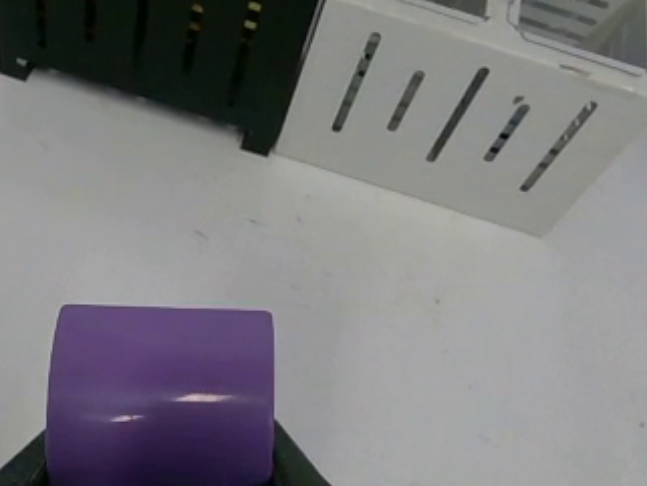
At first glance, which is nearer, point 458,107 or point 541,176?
point 458,107

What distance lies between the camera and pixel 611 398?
0.50 metres

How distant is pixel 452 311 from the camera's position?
50.2 cm

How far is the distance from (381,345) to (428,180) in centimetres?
11.9

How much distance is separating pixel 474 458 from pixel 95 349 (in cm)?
37.5

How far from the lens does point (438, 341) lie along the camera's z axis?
0.49 meters

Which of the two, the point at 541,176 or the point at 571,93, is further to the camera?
the point at 541,176

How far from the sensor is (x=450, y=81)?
1.536ft

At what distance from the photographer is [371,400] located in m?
0.45

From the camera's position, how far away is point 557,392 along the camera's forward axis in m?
0.49

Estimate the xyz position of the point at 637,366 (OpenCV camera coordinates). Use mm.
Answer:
(193, 78, 517)

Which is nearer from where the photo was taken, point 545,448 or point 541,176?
point 545,448

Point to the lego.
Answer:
(162, 454)

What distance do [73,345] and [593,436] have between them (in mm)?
429

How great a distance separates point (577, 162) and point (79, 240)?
297 mm

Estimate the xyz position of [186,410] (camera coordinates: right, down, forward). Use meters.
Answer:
(-0.019, 0.023, 0.105)

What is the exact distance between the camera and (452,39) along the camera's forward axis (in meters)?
0.45

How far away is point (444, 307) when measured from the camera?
0.50 m
